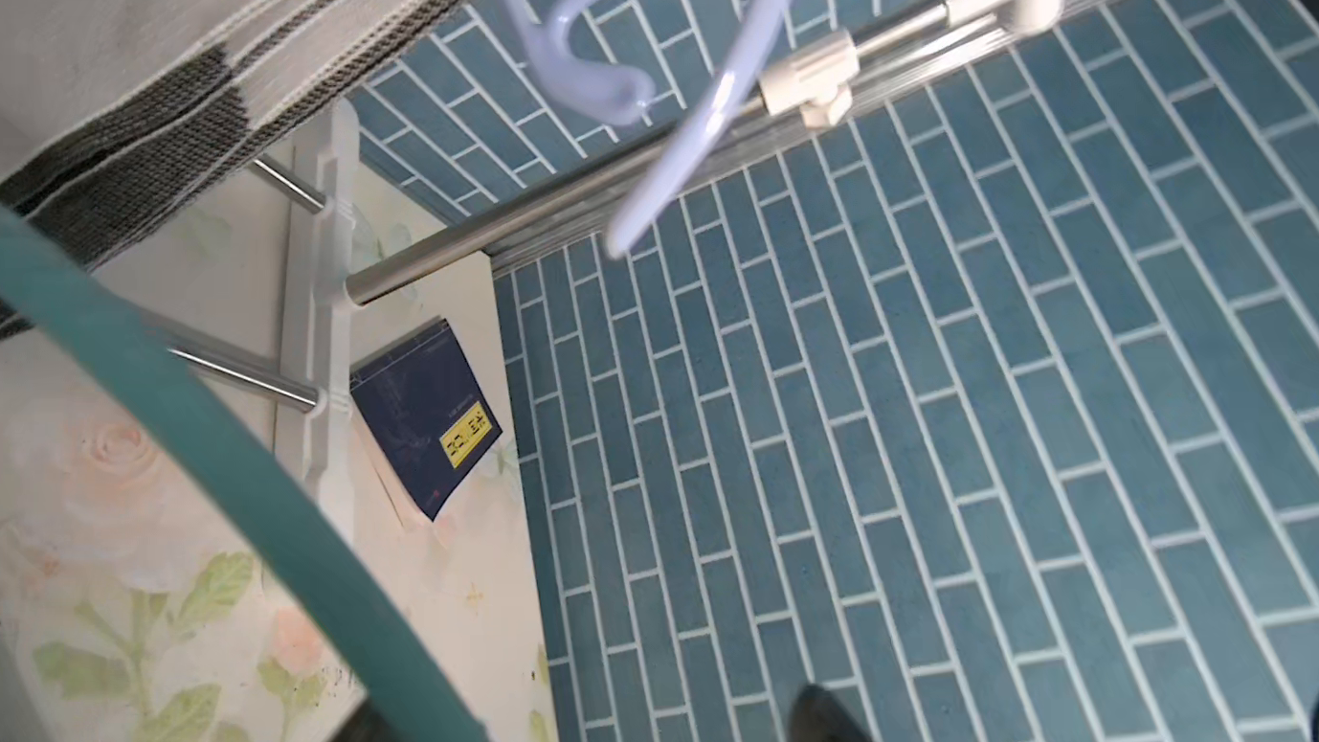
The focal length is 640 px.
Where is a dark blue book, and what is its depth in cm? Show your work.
Location: (420, 401)
Opposite edges: (391, 347), (465, 476)
Size in the image = √((465 − 391)² + (476 − 347)²) = 149 px
Actual size ≈ 13.2 cm
Distance = focal length × actual size ÷ size in the image = 640 × 13.2 ÷ 149 = 56.7 cm
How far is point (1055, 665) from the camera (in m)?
0.513
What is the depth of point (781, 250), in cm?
70.5
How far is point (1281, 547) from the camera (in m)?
0.473
